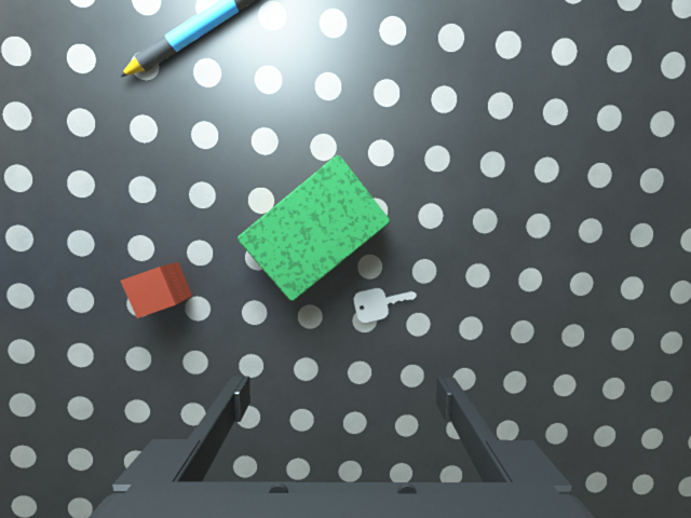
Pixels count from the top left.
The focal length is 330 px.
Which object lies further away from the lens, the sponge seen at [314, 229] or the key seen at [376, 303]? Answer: key
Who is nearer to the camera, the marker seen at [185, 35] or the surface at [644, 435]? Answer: marker seen at [185, 35]
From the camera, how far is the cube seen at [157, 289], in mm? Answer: 230
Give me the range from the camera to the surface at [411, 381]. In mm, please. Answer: 278
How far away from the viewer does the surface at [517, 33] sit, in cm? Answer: 25.1
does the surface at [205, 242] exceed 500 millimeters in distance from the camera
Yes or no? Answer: No
